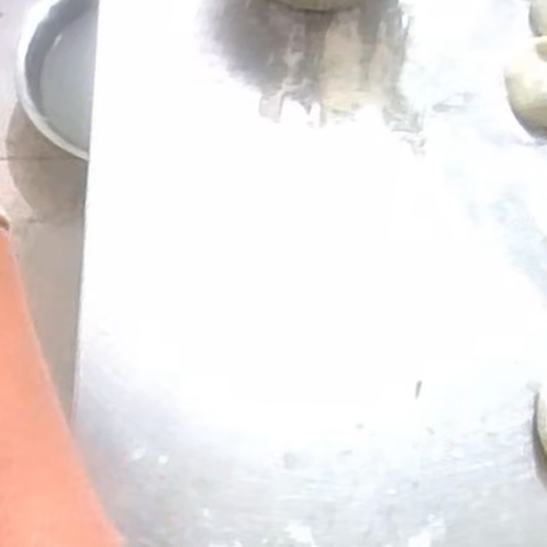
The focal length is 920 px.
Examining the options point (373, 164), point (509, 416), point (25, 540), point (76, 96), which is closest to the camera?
point (25, 540)

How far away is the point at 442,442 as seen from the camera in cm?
47.8

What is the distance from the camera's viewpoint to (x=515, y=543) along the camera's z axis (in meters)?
0.46

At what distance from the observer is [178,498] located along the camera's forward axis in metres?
0.47

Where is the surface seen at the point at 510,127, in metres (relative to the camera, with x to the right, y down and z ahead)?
(0.146, -0.090, 0.563)

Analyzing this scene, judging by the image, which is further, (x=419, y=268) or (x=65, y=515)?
(x=419, y=268)

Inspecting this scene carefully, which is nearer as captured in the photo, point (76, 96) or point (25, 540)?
point (25, 540)

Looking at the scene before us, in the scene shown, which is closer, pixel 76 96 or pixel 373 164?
pixel 373 164

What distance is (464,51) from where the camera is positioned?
0.57 metres

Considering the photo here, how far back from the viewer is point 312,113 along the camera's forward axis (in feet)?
1.85

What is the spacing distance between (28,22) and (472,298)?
115.6cm

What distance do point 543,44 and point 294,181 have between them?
175 millimetres

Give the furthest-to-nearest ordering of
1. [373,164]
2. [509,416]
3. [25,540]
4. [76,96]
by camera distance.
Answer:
[76,96] → [373,164] → [509,416] → [25,540]

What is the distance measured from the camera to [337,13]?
0.59 metres

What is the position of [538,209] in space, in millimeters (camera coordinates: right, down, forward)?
(155, -38, 540)

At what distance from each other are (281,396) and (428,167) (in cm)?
16.6

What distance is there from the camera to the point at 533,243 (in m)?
0.53

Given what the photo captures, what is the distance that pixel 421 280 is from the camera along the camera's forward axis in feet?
1.70

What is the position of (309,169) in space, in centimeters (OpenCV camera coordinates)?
(2.2, -6.4, 55.7)

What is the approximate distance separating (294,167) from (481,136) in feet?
0.38

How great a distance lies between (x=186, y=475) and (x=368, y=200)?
19.2 centimetres

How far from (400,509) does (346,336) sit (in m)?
0.10

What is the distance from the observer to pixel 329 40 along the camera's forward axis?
58.4 cm
